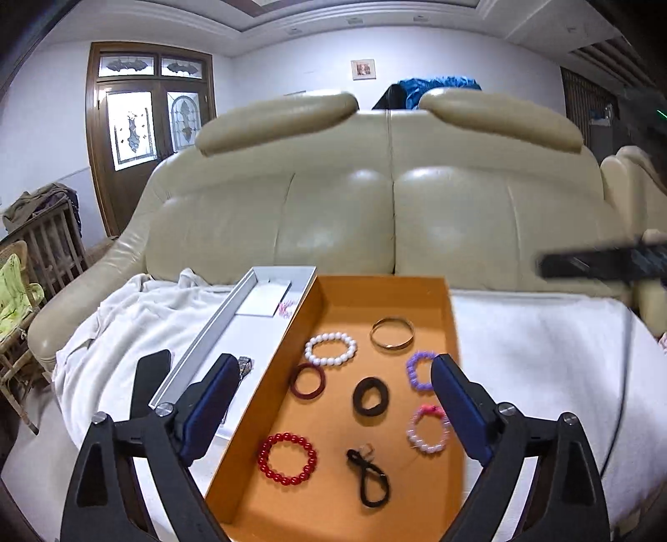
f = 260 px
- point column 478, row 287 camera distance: 42.9 cm
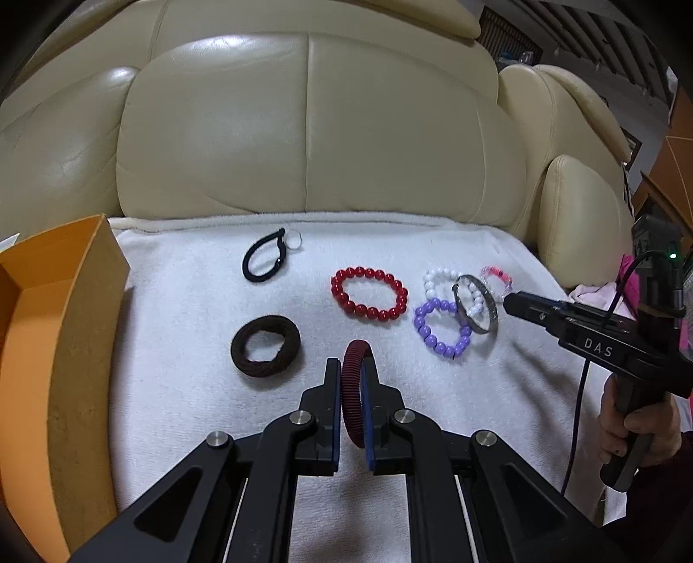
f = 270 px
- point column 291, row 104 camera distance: 22.3 cm
